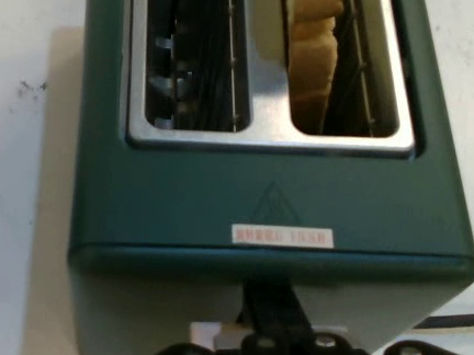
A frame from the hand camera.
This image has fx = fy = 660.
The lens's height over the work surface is 334 mm.
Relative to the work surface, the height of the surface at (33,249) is 0 mm.
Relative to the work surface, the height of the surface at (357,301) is 136 mm.
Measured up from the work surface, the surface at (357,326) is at 109 mm.
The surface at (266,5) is 156 mm above the work surface.
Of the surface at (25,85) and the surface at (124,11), the surface at (124,11) is higher.
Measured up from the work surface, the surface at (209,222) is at 157 mm.
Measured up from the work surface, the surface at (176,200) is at 157 mm.
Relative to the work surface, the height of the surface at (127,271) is 152 mm.
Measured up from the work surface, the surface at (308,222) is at 157 mm.
